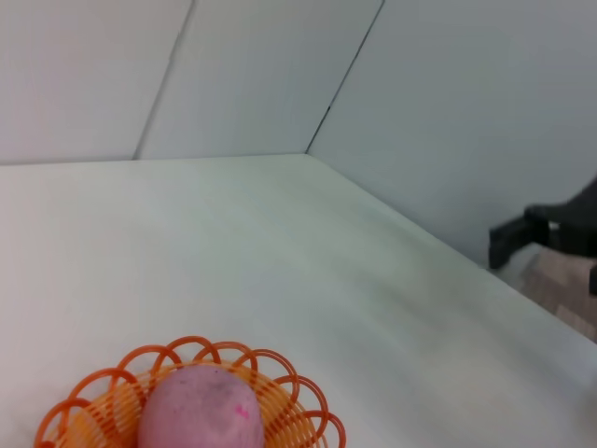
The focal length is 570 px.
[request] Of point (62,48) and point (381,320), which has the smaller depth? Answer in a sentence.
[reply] That's point (62,48).
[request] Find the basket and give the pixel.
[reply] (288,426)
